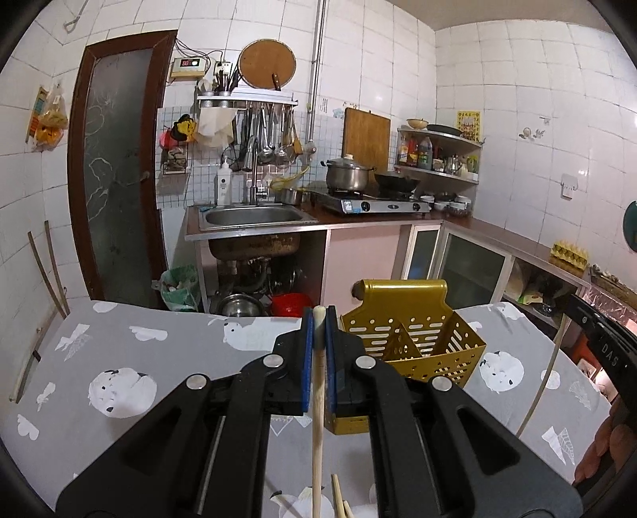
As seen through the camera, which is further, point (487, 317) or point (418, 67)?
point (418, 67)

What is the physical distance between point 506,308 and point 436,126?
5.621 ft

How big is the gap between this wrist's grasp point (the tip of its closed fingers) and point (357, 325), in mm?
147

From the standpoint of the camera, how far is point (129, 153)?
1011 mm

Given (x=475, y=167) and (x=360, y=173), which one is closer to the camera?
(x=360, y=173)

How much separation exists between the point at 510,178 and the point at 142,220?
8.580ft

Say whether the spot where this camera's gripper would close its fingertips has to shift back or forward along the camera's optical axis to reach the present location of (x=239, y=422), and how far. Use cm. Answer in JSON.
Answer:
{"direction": "back", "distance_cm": 8.5}

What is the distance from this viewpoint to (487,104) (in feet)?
4.70

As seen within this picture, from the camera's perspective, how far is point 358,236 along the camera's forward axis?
4.196ft

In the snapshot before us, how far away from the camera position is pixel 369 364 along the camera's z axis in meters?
0.07

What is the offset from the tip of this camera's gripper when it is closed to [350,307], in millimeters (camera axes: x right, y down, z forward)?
(196, 290, 1338)

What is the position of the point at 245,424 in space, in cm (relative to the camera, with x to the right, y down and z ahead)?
(-1.7, 4.0, 4.6)

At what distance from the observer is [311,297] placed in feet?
4.37

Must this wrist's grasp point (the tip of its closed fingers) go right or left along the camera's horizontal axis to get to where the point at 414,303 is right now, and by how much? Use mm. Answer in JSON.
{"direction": "right", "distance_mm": 110}

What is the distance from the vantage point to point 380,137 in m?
1.72

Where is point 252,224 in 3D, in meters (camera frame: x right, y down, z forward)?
(-0.267, -0.118, 0.973)

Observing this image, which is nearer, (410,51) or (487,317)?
(487,317)

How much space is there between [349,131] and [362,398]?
178.1 centimetres

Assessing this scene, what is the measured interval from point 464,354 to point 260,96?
4.896ft

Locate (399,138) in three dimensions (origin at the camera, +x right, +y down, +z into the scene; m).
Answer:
(0.686, -0.965, 1.834)

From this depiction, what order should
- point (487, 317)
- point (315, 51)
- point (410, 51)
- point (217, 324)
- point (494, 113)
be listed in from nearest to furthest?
point (217, 324) → point (487, 317) → point (315, 51) → point (494, 113) → point (410, 51)

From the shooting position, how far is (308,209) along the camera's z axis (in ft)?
4.43

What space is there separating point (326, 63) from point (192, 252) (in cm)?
154.8

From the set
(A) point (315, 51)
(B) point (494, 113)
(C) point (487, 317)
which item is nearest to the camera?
(C) point (487, 317)

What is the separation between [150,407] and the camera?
213 mm

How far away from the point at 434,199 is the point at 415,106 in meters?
0.87

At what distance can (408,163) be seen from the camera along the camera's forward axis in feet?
6.04
